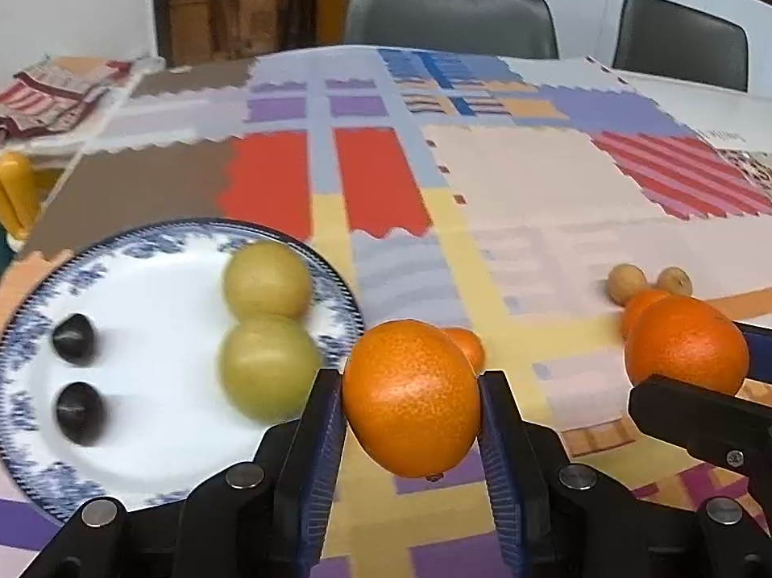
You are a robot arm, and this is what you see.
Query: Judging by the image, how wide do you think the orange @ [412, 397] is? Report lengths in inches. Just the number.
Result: 1.3
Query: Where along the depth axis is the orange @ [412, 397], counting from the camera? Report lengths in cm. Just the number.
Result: 10.7
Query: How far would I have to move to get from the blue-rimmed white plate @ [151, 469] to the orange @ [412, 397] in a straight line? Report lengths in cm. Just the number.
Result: 15.8
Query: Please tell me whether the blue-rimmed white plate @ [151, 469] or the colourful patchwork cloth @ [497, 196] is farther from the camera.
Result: colourful patchwork cloth
